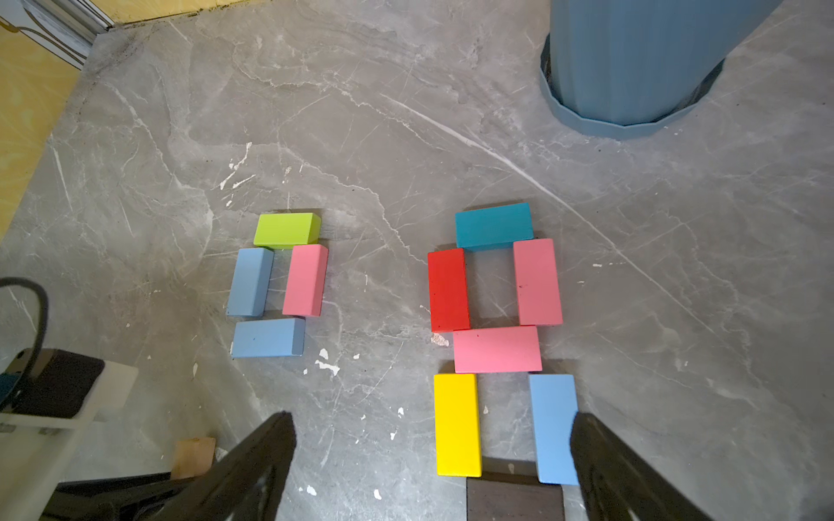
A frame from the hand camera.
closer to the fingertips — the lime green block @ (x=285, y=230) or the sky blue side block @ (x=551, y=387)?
sky blue side block

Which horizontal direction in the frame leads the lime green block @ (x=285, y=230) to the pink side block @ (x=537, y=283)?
right

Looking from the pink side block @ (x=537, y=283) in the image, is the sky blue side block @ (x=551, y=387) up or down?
down

